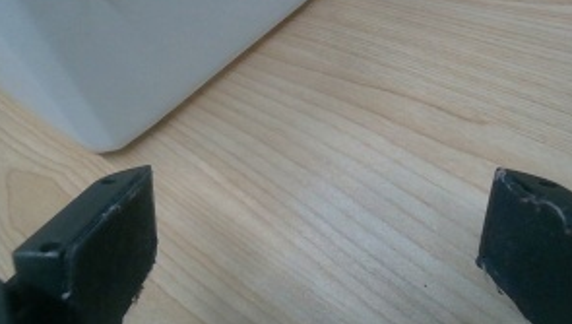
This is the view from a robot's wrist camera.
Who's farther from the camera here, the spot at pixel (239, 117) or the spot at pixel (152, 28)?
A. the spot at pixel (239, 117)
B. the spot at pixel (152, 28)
A
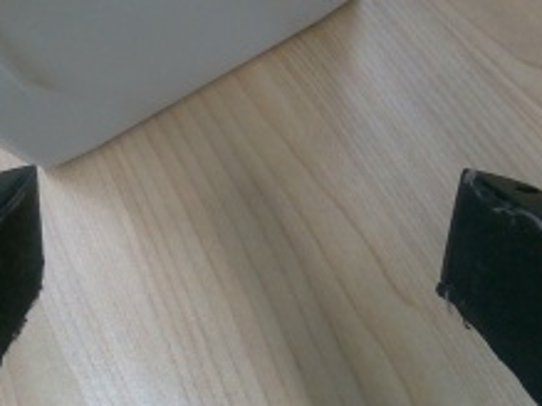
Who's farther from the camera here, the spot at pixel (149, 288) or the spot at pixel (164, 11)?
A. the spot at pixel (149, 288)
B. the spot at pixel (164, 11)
A
